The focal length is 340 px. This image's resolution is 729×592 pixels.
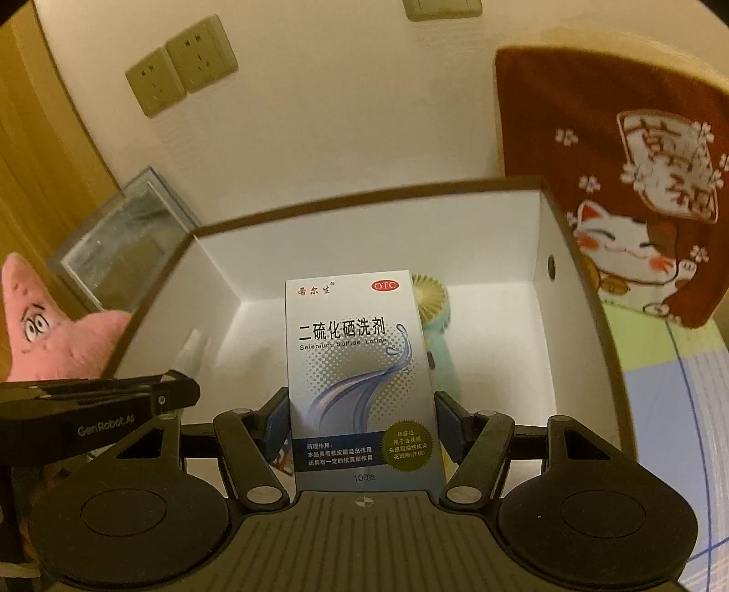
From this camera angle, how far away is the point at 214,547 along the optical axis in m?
0.041

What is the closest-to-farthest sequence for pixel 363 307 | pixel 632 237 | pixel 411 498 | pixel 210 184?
pixel 411 498
pixel 363 307
pixel 632 237
pixel 210 184

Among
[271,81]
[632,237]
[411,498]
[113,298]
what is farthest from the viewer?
[113,298]

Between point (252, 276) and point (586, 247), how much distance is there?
0.334 m

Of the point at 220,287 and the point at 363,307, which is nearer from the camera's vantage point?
the point at 363,307

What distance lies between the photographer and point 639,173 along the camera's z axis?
0.168m

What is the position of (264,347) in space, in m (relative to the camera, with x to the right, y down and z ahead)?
(-0.104, 0.034, 0.346)

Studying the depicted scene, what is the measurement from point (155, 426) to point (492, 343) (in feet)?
0.858

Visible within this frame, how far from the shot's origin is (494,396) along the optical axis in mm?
248

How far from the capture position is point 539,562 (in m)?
0.037

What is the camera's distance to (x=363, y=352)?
5.47 inches

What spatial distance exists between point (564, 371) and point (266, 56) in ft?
1.460

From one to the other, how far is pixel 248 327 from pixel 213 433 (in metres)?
0.305

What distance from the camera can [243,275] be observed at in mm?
362

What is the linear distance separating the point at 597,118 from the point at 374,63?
10.28 inches

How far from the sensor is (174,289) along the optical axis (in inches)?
11.80

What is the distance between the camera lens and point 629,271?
0.226 metres

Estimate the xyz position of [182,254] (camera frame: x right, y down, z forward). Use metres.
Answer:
(-0.186, -0.062, 0.310)

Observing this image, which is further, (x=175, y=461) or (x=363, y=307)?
(x=363, y=307)

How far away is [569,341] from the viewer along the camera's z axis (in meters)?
0.197

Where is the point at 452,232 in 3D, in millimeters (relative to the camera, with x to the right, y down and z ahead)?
(74, -69, 276)

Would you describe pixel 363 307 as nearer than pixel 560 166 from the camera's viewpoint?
Yes

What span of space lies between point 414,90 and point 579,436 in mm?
394
